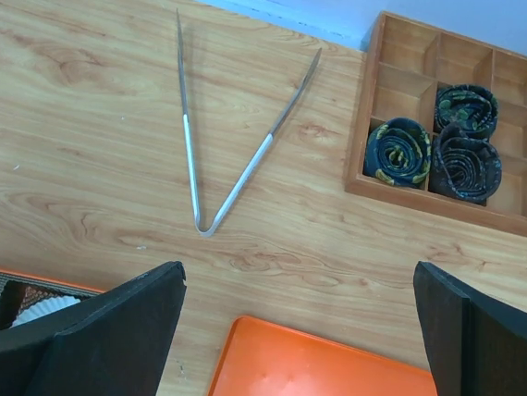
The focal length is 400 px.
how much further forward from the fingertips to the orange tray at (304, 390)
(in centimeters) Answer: 5.7 cm
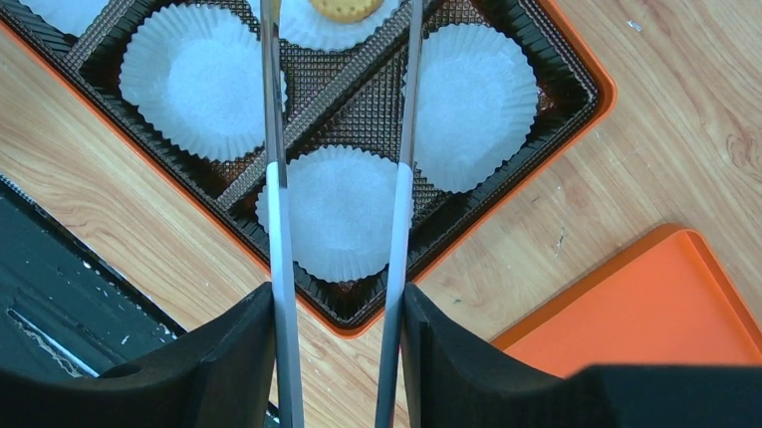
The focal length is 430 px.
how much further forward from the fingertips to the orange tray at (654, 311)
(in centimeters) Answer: 7.7 cm
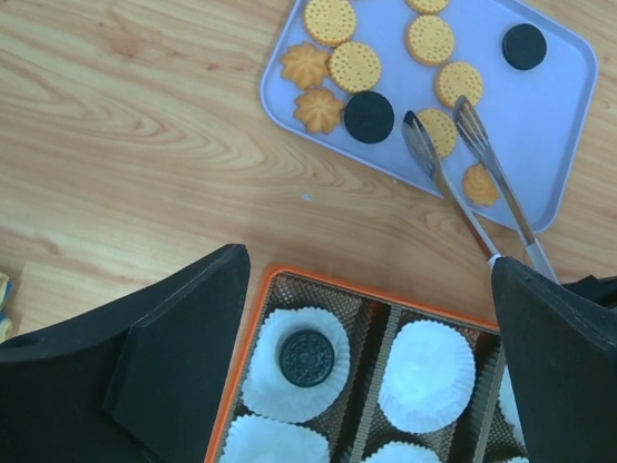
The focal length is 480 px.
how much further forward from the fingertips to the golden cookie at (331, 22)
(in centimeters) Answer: 31.3 cm
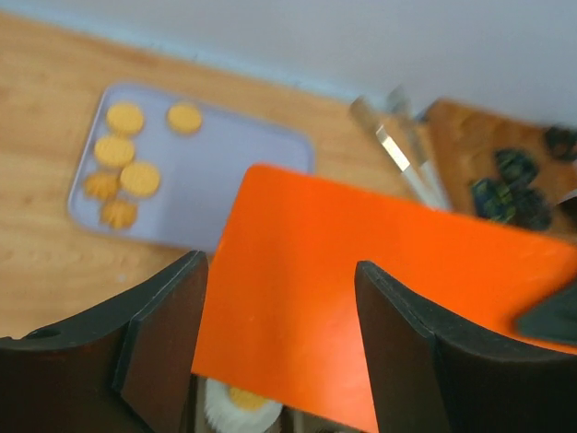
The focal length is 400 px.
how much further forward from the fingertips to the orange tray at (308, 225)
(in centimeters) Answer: 14.4 cm
